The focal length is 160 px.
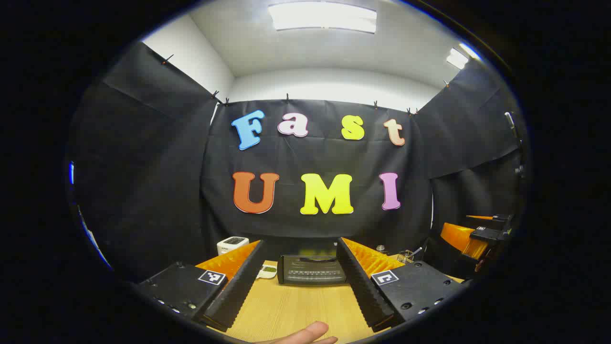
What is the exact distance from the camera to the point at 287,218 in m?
0.828

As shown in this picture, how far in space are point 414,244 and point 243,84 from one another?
2.729 metres

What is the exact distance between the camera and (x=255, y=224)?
811mm

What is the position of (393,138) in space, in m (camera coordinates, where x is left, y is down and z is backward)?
(-0.651, -0.302, -0.946)

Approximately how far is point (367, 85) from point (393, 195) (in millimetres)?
1463

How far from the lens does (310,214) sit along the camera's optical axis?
0.838 metres

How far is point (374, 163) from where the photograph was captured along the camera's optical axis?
0.931 meters

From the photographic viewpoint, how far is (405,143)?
2.979 feet

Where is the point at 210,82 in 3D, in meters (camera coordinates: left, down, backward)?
(1.124, -1.276, -1.255)

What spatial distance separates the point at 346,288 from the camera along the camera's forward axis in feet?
1.381

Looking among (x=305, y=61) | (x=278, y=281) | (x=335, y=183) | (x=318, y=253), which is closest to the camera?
(x=278, y=281)

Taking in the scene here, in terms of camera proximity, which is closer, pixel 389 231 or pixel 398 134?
pixel 389 231

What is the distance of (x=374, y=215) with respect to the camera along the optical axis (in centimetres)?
82.6

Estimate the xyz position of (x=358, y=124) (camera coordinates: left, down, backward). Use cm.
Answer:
(-41.1, -43.0, -102.8)

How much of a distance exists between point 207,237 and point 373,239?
106.0 cm

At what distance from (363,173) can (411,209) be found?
0.452 metres

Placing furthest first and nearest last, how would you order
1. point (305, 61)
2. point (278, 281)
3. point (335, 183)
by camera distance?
point (305, 61), point (335, 183), point (278, 281)

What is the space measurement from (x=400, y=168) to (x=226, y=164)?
3.774 ft

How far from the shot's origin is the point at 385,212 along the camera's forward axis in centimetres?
82.6

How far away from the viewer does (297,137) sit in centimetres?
99.9

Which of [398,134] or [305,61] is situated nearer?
[398,134]

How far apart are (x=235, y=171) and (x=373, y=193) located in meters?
0.876
